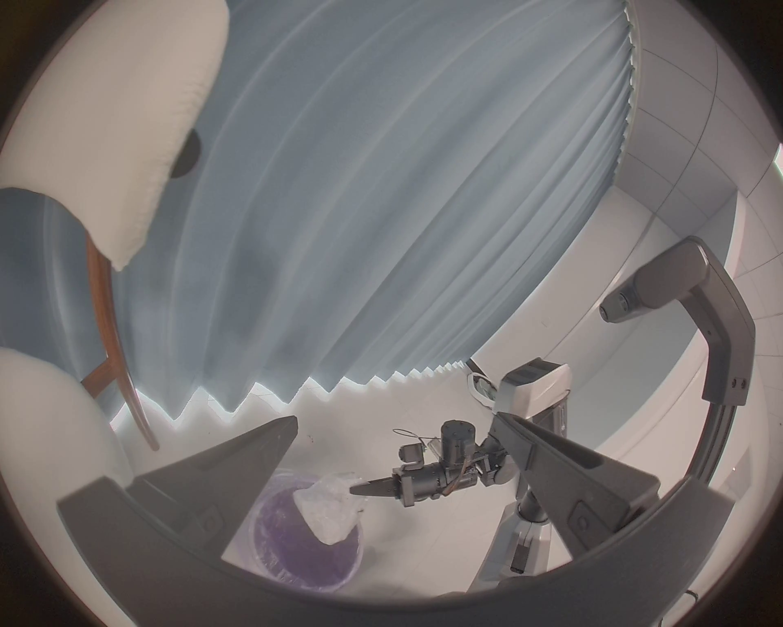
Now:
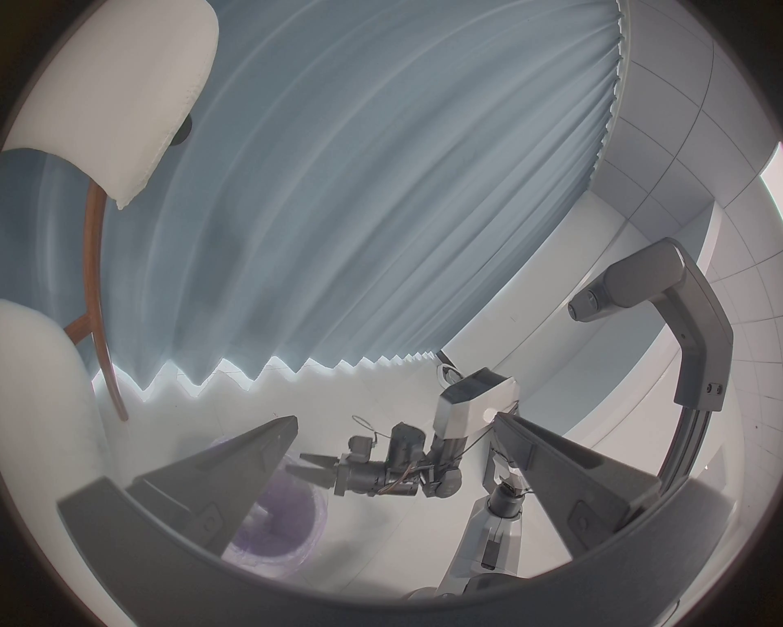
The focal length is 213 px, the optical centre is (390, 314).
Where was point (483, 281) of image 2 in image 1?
[514, 287]
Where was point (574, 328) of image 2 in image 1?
[608, 330]
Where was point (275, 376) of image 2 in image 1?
[309, 396]
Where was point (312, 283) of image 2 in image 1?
[350, 306]
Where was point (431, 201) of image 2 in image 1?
[468, 211]
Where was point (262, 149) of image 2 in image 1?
[290, 166]
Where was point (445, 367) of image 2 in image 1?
[476, 376]
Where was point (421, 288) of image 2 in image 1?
[455, 300]
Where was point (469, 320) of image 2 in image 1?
[499, 326]
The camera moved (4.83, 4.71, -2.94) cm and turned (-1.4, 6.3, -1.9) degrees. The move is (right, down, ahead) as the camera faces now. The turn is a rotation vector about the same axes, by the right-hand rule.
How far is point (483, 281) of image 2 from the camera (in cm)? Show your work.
Same point in image 1: (514, 287)
Lens distortion: too large to triangulate
Depth ≈ 150.7 cm
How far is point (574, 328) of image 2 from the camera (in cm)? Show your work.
Same point in image 1: (608, 330)
Lens distortion: too large to triangulate
Depth ≈ 179.4 cm
